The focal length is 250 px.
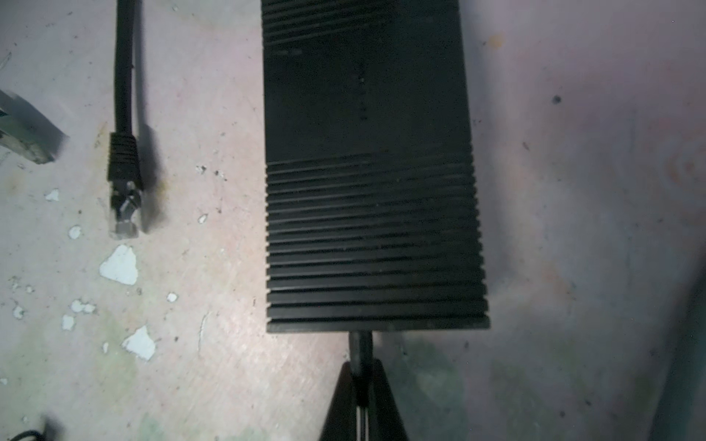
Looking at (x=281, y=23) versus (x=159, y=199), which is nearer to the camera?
(x=281, y=23)

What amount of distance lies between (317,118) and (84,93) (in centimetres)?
13.4

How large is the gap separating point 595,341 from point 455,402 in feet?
0.18

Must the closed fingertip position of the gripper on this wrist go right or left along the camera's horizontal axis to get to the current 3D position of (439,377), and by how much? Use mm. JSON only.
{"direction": "right", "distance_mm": 31}

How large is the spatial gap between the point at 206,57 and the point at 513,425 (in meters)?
0.20

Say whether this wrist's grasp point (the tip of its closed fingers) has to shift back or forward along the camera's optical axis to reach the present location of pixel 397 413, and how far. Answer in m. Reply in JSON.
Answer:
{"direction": "back", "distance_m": 0.026}

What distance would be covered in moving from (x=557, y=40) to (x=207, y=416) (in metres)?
0.20

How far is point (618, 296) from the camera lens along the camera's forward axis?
8.8 cm

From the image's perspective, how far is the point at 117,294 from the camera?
0.383 feet

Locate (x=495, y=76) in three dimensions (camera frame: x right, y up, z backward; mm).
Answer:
(54, 58, -99)

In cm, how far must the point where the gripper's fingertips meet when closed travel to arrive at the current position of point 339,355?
0.9

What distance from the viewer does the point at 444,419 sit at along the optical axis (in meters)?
0.09

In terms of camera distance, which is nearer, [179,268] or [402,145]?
[402,145]

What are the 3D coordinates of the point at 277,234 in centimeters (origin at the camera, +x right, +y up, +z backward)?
(-2.7, -0.1, -8.4)

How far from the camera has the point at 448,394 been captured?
0.306ft

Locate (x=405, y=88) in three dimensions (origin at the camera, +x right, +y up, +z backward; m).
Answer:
(0.016, 0.046, -0.085)

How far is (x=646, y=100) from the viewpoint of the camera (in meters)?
0.09

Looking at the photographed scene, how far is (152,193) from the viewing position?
0.386 ft

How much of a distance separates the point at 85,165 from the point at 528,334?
213 millimetres

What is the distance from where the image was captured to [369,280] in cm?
7.6

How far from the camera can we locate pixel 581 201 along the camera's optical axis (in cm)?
9.2

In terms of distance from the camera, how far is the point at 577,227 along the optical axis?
91 millimetres

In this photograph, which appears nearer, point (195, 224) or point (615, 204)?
point (615, 204)

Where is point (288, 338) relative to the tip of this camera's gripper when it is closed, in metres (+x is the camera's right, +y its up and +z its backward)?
(-0.028, 0.008, -0.009)
